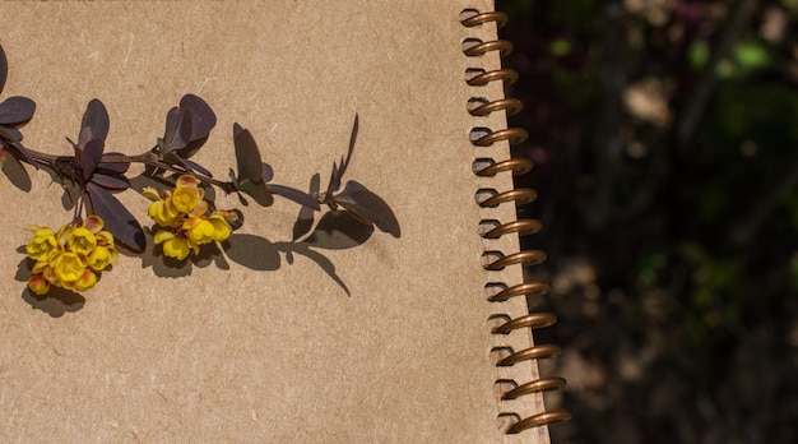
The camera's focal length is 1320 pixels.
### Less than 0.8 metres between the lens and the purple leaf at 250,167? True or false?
true

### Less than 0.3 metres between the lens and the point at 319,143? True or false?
false

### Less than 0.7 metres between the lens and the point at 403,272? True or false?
true

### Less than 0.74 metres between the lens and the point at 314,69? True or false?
true

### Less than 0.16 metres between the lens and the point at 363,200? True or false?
false

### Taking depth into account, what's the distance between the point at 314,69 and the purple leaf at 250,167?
4.4 centimetres

